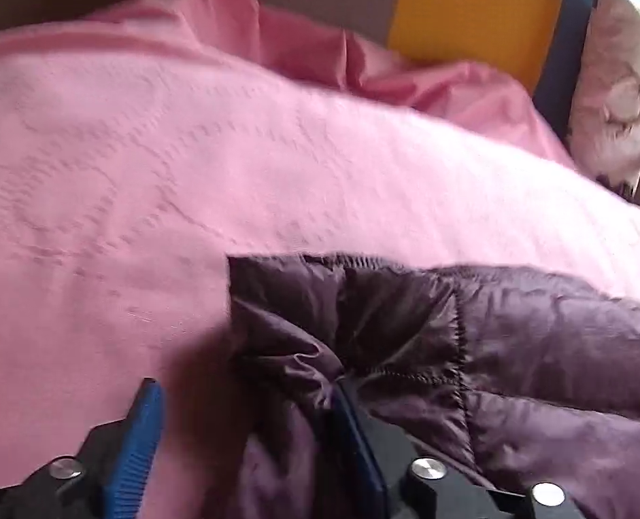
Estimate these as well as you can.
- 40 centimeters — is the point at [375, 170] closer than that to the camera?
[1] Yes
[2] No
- 1
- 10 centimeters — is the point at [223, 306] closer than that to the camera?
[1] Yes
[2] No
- 2
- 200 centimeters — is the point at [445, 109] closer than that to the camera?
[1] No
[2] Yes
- 2
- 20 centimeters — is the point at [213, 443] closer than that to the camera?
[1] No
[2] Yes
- 2
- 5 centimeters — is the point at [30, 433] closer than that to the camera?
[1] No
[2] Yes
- 1
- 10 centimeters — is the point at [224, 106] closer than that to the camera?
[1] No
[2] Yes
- 1
